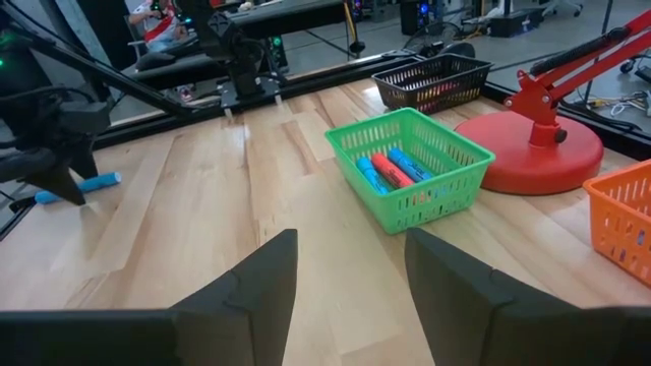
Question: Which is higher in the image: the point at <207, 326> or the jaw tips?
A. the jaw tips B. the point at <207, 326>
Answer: A

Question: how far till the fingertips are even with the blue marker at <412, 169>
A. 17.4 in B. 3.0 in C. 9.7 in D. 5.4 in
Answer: C

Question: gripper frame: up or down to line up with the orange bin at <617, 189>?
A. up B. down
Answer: B

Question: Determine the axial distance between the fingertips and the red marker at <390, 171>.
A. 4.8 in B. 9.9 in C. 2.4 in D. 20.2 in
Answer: B

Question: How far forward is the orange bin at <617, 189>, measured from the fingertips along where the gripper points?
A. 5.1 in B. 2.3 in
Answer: A

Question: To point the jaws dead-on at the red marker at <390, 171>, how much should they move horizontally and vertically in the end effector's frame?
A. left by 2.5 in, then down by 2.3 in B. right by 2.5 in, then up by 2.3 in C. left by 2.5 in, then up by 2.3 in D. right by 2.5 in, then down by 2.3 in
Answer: D

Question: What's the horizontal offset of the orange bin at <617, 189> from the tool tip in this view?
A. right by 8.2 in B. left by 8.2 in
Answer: A

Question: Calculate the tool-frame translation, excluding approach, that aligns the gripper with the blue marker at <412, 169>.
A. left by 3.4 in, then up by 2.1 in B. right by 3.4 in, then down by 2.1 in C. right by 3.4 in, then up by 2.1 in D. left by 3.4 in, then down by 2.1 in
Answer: B

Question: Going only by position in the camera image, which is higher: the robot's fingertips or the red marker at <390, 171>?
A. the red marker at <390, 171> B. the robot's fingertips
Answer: A

